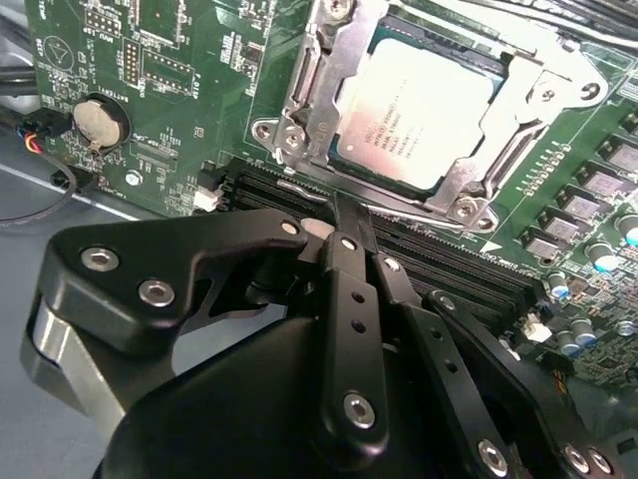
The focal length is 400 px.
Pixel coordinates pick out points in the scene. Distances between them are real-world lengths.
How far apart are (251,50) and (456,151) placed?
0.079 m

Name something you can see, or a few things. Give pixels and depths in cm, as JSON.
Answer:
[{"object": "coin battery", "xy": [101, 121], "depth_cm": 15.9}, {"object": "cpu", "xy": [419, 113], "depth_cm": 12.9}]

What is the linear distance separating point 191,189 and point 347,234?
87 mm

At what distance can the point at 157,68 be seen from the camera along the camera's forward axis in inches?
5.79

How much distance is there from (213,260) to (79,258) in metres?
0.027

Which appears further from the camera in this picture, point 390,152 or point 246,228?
point 390,152

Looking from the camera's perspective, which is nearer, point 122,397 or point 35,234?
point 122,397

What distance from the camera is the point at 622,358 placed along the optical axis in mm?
187

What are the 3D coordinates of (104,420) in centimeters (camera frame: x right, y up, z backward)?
(-3.5, -3.0, -6.3)

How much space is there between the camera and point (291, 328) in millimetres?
85

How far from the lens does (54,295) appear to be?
6.8 cm

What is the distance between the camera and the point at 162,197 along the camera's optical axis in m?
0.185

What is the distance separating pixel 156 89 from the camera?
0.152 m

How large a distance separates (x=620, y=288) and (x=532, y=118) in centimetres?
9.0

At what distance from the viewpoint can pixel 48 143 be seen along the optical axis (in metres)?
0.180

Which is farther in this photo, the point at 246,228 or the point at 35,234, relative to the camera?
the point at 35,234

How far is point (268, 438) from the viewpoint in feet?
0.199

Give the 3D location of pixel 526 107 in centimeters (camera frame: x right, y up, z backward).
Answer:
(6.6, 4.1, -12.4)
